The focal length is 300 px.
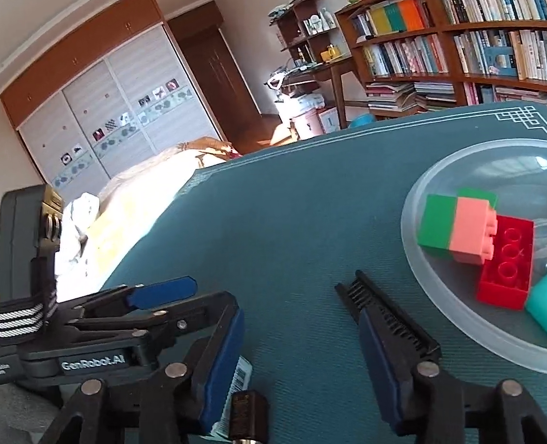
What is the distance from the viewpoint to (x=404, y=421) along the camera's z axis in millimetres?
56

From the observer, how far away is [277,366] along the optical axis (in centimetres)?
18.9

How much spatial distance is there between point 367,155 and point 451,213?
26.5 centimetres

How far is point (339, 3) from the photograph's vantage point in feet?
5.709

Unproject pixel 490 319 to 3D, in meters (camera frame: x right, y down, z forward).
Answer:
(0.126, 0.057, 0.135)

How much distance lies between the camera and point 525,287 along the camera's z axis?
4.56 inches

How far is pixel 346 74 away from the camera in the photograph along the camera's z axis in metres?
1.989

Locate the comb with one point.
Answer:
(384, 313)

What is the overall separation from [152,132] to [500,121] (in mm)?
3628

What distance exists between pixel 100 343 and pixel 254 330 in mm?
141

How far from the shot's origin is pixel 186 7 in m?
3.753

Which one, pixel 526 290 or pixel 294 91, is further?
pixel 294 91

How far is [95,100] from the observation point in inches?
115.65

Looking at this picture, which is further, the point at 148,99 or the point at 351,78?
the point at 148,99

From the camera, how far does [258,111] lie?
487.8cm

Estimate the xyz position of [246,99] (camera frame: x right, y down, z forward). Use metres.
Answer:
(-0.495, -2.094, 4.774)

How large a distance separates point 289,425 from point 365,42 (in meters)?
1.993

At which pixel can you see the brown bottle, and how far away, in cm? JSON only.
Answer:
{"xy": [248, 429], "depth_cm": 14.3}

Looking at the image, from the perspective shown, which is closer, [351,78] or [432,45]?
[432,45]

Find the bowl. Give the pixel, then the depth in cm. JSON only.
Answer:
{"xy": [406, 240], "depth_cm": 16.6}
